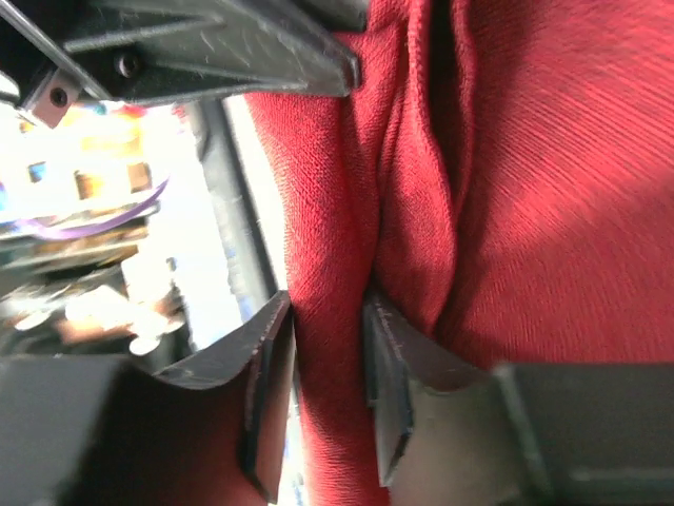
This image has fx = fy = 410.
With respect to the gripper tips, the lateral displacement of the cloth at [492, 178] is 3.9 centimeters to the right.
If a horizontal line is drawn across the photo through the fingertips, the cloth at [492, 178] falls above it.
